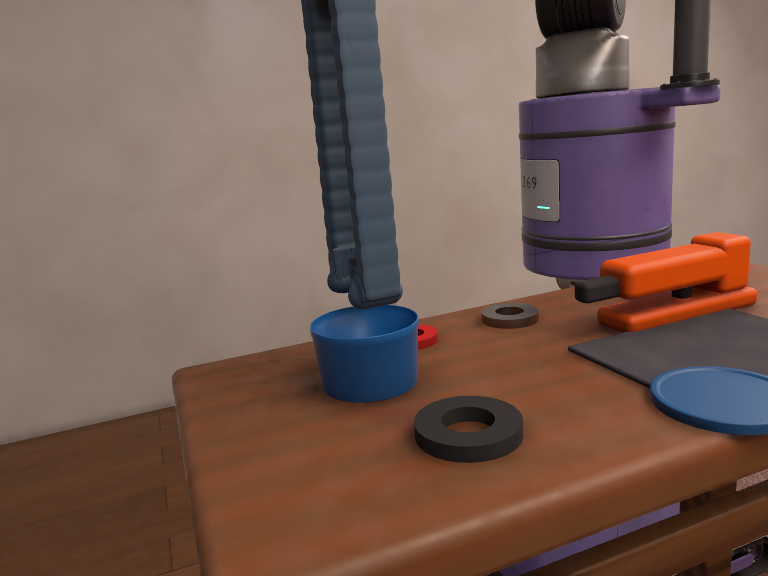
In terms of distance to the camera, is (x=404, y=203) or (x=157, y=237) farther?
(x=404, y=203)

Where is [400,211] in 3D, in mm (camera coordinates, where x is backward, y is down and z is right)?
(-2670, -335, 72)

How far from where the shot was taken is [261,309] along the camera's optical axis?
2.531 metres

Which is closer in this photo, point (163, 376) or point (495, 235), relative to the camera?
point (163, 376)

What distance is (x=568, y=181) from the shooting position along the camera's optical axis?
112.7cm

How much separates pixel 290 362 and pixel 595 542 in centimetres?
90.4

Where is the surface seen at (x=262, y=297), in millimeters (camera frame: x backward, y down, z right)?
(-2522, 39, -502)

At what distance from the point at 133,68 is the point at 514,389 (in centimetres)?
210.8

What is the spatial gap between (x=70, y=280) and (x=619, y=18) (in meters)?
1.998

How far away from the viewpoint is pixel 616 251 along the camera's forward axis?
1.132 m

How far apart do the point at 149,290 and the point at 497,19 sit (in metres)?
1.852

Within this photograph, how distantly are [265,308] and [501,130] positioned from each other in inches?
52.08

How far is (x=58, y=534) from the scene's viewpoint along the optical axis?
1703 millimetres

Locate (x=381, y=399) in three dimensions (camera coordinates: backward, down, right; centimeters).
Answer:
(-54.6, 10.0, -0.2)

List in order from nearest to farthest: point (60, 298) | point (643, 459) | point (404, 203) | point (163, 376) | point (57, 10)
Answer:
point (643, 459)
point (57, 10)
point (60, 298)
point (163, 376)
point (404, 203)

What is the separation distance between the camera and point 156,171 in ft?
7.463

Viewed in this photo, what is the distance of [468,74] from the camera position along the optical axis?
2.655 m

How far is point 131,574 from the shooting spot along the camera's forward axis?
1516 mm

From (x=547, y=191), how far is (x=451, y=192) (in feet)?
5.254

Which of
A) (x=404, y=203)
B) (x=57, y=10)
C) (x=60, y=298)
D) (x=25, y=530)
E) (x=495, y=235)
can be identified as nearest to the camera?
(x=25, y=530)

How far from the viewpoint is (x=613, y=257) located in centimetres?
113.5

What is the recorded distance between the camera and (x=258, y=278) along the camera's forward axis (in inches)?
98.41

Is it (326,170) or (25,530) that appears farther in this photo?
(25,530)
